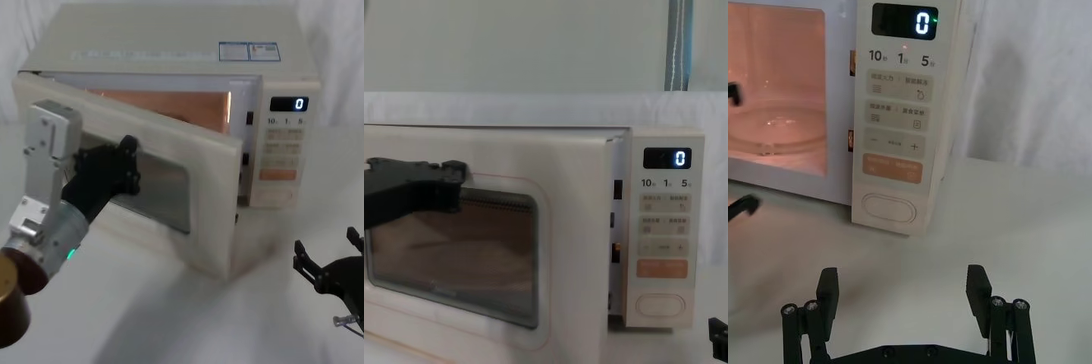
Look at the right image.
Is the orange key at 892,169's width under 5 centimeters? Yes.
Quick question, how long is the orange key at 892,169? Maybe 5.9 centimeters.
